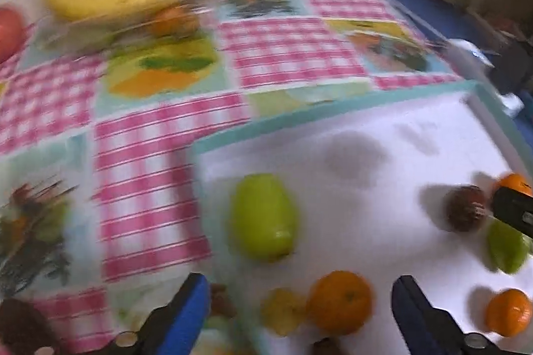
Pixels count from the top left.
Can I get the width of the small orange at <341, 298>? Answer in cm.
4
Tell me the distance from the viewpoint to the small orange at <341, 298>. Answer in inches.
6
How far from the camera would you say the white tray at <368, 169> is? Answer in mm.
225
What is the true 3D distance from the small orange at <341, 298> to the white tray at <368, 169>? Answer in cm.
11
